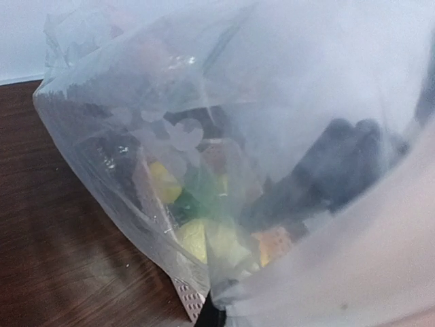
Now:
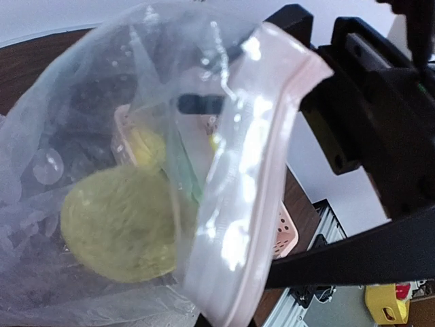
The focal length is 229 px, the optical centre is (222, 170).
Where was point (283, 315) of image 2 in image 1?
out of view
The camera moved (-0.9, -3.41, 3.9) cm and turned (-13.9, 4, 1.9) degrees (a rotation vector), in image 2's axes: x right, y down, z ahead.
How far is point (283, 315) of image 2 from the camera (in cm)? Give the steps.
In image 1: out of view, so can't triangulate
Depth ≈ 38.3 cm
